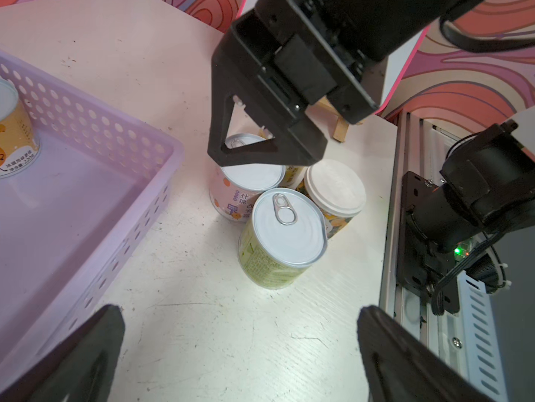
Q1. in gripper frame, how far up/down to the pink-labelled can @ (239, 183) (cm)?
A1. 2.6 centimetres down.

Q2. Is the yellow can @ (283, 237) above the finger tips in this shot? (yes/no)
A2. Yes.

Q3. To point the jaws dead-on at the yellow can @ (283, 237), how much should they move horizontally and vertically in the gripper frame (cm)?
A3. 3.9 centimetres right, 5.5 centimetres down.

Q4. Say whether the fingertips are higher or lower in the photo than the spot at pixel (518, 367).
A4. Higher.

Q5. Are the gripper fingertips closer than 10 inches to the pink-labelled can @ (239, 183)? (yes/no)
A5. Yes.

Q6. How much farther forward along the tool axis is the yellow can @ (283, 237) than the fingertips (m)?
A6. Roughly 0.112 metres.

